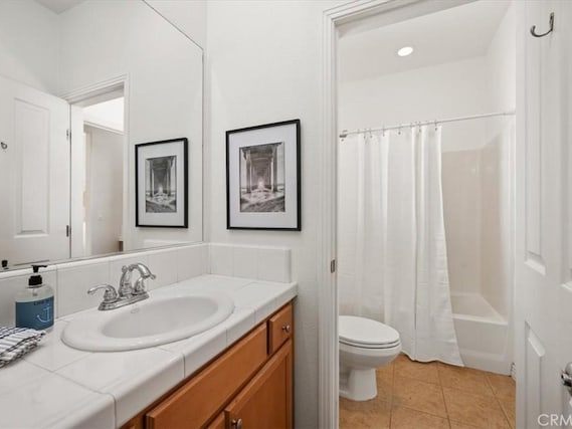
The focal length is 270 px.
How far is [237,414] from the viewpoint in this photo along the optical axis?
2.54ft

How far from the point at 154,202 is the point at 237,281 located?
1.82 ft

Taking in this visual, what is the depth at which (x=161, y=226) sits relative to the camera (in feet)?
4.33

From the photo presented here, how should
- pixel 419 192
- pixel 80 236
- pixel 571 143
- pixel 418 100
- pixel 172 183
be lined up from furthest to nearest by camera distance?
pixel 418 100
pixel 419 192
pixel 172 183
pixel 80 236
pixel 571 143

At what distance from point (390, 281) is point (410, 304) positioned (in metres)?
0.22

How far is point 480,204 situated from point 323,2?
2.19 meters

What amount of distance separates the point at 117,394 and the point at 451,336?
2167 millimetres

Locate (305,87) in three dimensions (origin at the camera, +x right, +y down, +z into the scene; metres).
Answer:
(0.09, -0.58, 1.22)

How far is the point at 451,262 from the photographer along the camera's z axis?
8.16 ft

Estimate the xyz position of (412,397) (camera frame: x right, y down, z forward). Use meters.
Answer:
(0.78, 1.12, 1.60)

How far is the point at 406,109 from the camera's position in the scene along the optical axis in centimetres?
265

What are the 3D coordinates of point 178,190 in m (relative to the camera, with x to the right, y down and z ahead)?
(-0.55, -0.12, 1.40)

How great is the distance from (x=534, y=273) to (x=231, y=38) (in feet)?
5.32

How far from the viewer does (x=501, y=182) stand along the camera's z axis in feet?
6.59

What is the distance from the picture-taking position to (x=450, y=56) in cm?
236

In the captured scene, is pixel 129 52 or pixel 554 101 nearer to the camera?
pixel 554 101

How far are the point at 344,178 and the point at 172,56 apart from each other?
158 centimetres

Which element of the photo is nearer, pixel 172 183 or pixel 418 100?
pixel 172 183

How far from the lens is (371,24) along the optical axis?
3.81 ft

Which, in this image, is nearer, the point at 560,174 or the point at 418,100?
the point at 560,174

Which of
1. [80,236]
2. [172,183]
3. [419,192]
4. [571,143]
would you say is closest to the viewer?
[571,143]

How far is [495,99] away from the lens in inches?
84.2

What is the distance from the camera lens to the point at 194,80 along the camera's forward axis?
4.70 feet
